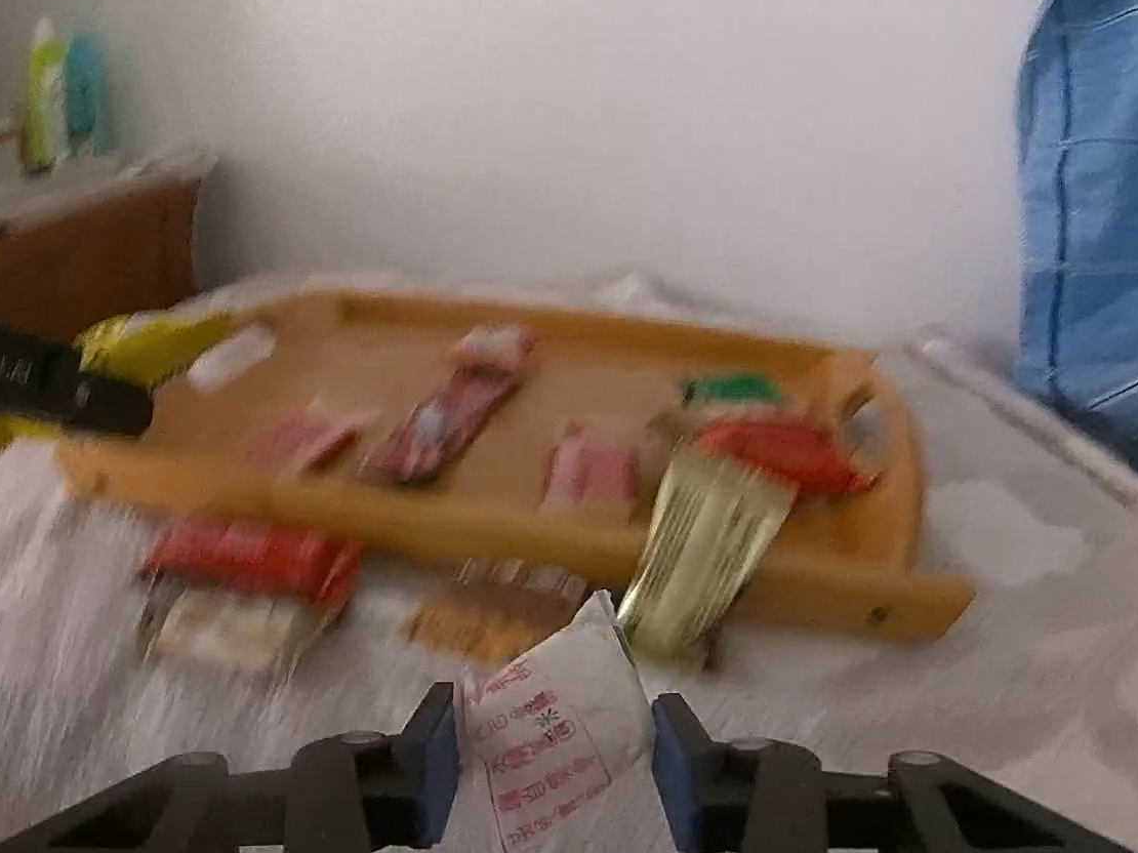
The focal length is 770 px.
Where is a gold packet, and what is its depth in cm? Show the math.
Location: (719, 514)
Opposite edges: (657, 659), (738, 465)
Size in pixels = √((738 - 657)² + (659 - 465)²) = 210 px
Actual size ≈ 6.5 cm
Depth = focal length · actual size / size in pixels = 770 · 6.5 / 210 = 23.8 cm
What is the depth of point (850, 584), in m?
0.236
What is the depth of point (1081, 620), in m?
0.260
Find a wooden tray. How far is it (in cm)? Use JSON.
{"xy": [838, 565], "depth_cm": 24.1}
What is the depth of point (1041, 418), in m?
0.442
